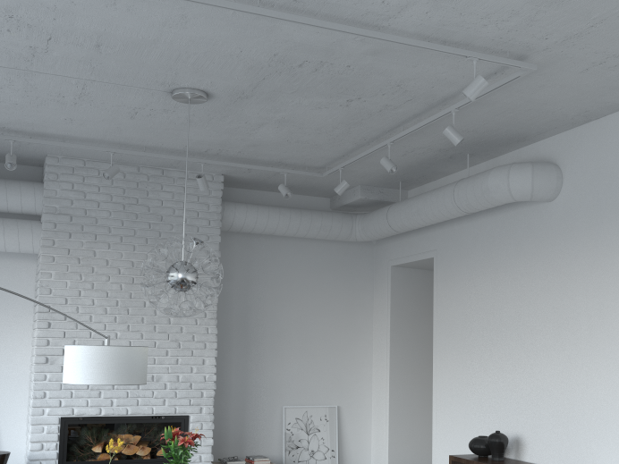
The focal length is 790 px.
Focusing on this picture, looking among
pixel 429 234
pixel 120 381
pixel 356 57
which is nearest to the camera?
pixel 120 381

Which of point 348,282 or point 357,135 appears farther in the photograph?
point 348,282

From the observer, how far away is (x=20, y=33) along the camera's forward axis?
15.3ft

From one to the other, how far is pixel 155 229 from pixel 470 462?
3.66m

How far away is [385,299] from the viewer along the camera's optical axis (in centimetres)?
886

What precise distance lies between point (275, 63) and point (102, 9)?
111 cm

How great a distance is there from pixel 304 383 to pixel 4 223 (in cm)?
347

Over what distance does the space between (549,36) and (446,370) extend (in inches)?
155

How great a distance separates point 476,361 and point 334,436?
230cm

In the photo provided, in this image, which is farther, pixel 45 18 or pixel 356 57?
pixel 356 57

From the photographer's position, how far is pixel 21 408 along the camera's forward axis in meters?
7.61

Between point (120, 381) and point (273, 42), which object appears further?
point (273, 42)

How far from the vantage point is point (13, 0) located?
13.9 ft

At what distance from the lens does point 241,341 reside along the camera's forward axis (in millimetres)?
8475

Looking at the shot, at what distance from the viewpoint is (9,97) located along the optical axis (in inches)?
229

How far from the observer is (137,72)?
5.23m

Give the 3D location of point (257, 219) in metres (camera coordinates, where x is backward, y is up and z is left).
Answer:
(-8.22, 0.13, 0.53)

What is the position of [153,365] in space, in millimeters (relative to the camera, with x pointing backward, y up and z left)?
(-7531, -1262, 1472)

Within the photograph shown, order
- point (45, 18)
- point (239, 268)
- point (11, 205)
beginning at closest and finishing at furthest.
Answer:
point (45, 18), point (11, 205), point (239, 268)

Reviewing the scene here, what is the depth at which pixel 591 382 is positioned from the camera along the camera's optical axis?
5.64m

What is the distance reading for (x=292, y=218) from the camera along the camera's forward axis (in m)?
8.36

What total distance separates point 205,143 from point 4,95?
1698mm

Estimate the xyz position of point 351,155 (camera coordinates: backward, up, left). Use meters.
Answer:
(-7.13, 0.69, -0.38)
